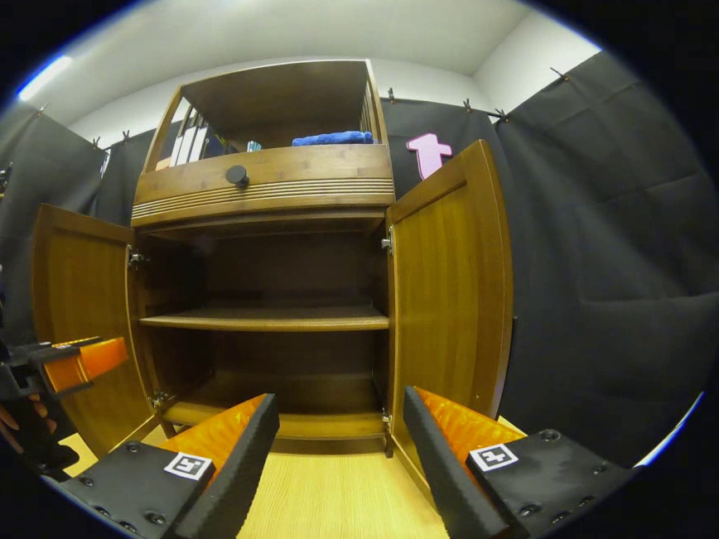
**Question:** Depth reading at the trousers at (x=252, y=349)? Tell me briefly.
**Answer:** I can't spot any trousers.

**Question:** Could you estimate how far point (x=209, y=378) is from the camera? Tell me briefly.
**Answer:** Approximately 9.1 in.

**Question:** Tell me: point (x=468, y=211) or point (x=379, y=473), which is nearer the camera? Tell me briefly.
**Answer:** Point (x=468, y=211) sits closer.

